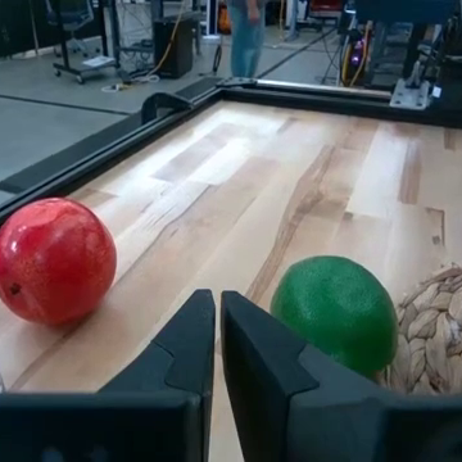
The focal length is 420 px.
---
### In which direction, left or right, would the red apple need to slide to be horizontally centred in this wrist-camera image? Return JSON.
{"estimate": "right"}

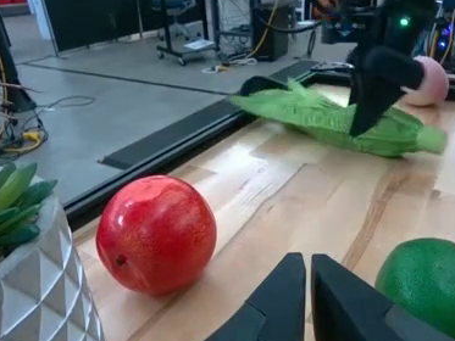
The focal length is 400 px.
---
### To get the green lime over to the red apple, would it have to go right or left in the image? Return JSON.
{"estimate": "left"}

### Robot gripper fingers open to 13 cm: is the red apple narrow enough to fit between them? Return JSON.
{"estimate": true}

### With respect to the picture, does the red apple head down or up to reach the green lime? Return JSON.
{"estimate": "down"}

